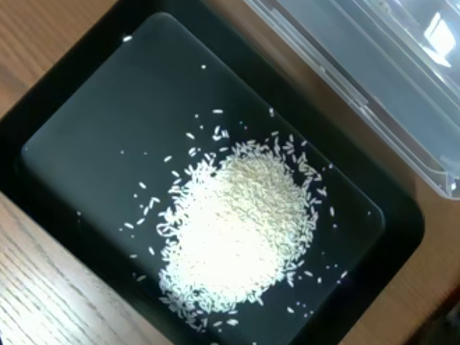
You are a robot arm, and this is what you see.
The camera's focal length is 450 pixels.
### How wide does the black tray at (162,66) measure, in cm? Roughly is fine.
20

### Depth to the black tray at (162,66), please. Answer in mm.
348

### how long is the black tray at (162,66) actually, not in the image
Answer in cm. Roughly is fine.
29

